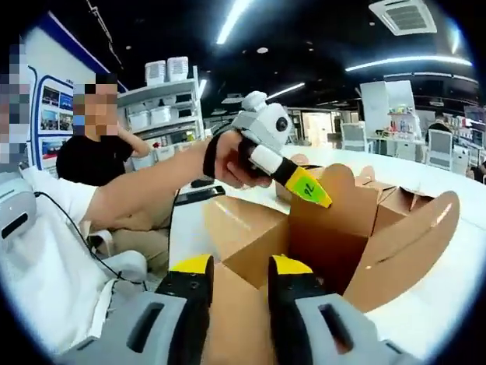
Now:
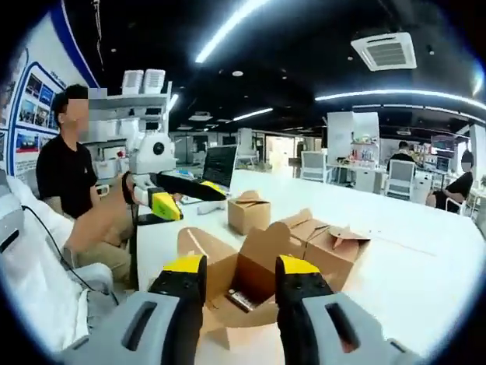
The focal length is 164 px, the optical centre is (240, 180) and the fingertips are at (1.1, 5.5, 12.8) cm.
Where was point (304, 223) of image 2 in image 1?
[369, 184]
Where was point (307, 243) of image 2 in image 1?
[379, 205]
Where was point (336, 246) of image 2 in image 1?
[413, 206]
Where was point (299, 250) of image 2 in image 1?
[371, 212]
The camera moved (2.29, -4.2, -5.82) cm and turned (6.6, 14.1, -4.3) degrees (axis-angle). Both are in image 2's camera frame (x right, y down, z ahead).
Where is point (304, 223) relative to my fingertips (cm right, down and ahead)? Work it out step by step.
In image 1: (369, 184)
Lens distortion: too large to triangulate
Depth ≈ 31.1 cm
Right of the camera ≈ 13.1 cm
Down from the camera ≈ 9.0 cm
Offset = (right, down, depth) − fingertips = (13.1, 9.0, 31.1) − (1.1, 5.5, 12.8) = (12.0, 3.5, 18.3) cm
If I closed now, would that point be between the fingertips? no
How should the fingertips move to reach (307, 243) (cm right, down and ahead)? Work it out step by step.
In image 1: (379, 205)
Lens distortion: large, but it has little effect on this depth
Corrected for the turn = (379, 205) rotated by (-6.6, -14.1, 4.3) degrees = (321, 227)
Disparity in y = 227 − 243 = -16 px
Pixels from centre = 227 − 180 = 47 px
Depth = (focal length × move down − pixels from centre × move ahead) / disparity = (164 × (-4.2) − 47 × (-5.82)) / (-16) = (-688.8 − (-273.54)) / (-16) = -415.26 / (-16) = 26.0 cm
Right of the camera ≈ 11.9 cm
Down from the camera ≈ 11.2 cm
Offset = (right, down, depth) − fingertips = (11.9, 11.2, 26.0) − (1.1, 5.5, 12.8) = (10.8, 5.7, 13.2) cm
If I closed now, would that point be between the fingertips? no
